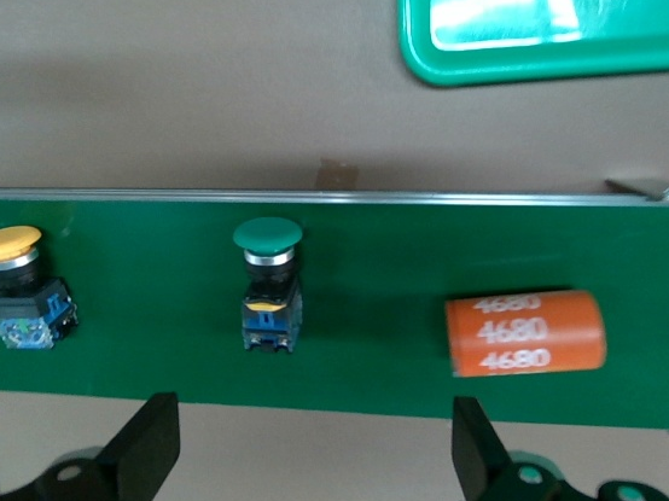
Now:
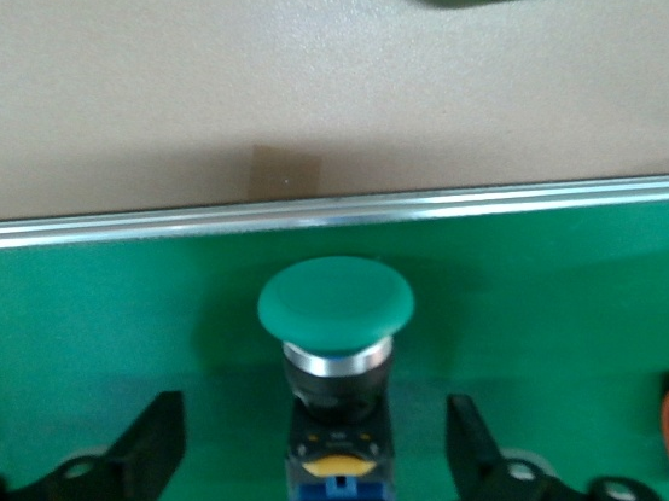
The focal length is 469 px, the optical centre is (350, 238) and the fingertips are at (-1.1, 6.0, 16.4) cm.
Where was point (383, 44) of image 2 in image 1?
[398, 107]
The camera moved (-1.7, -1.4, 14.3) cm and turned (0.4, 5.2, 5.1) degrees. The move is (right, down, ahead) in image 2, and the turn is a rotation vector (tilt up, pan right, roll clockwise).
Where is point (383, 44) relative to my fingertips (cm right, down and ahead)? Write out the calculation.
Match in image 1: (398, 107)
Lens distortion: small
With the camera's turn undone = (398, 107) rotated by (-0.4, -5.2, -5.1) degrees = (344, 109)
Shift in y = 109 - 44 = 65 px
Pixels from centre = 109 - 238 = -129 px
Depth = (focal length × move down - pixels from centre × move ahead) / shift = (469 × (-1.4) - (-129) × 14.3) / 65 = (-656.6 - (-1844.7)) / 65 = 1188.1 / 65 = 18.3 cm
Right of the camera = (x - centre x) × depth / focal length = (383 - 350) × 18.3 / 469 = 1.3 cm
Down from the camera = (y - centre y) × depth / focal length = (44 - 238) × 18.3 / 469 = -7.6 cm
Offset = (right, down, depth) - fingertips = (1.3, -7.6, 18.3) - (-1.1, 6.0, 16.4) = (2.4, -13.6, 1.9) cm
Between the fingers? no
